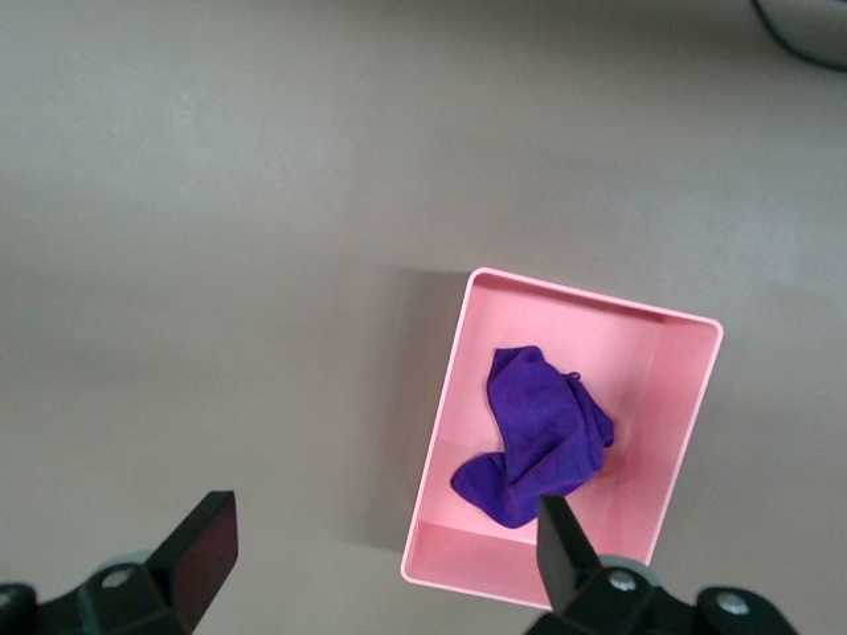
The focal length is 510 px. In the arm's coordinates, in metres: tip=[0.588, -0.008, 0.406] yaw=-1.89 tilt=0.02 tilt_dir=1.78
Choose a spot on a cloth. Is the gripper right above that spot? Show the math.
Cloth: at (557, 433)
Spot straight below the gripper: (420, 326)
Gap right in the picture ≈ 0.148 m
Gap up in the picture ≈ -0.113 m
Picture right, in the arm's axes = (cos(yaw), sin(yaw)) = (cos(-1.89), sin(-1.89)) = (-0.314, -0.949)
Picture up, in the arm's axes = (-sin(yaw), cos(yaw)) = (0.949, -0.314)
Move = gap right · picture right + gap up · picture up = 0.148 · (-0.314, -0.949) + (-0.113) · (0.949, -0.314) = (-0.154, -0.105) m
Target = tip + move = (0.588, -0.008) + (-0.154, -0.105) = (0.434, -0.113) m
Length of the move = √((-0.154)² + (-0.105)²) = 0.186 m
Lined up (within 0.02 m)? 0.186 ≥ 0.02, so no
